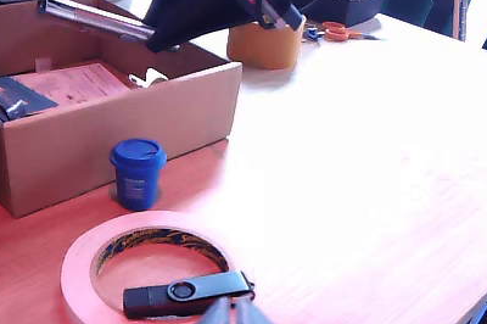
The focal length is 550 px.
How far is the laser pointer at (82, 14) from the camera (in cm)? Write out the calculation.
Physical size ≈ 8.3 cm
Edge pixels: (37, 1), (152, 35)
Apparent size = √((152 − 37)² + (35 − 1)²) = 120 px
Depth = focal length × physical size ÷ apparent size = 550 × 8.3 ÷ 120 = 38.0 cm
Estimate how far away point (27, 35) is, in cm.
52.5
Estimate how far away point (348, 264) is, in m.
0.36
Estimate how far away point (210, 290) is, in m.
0.29
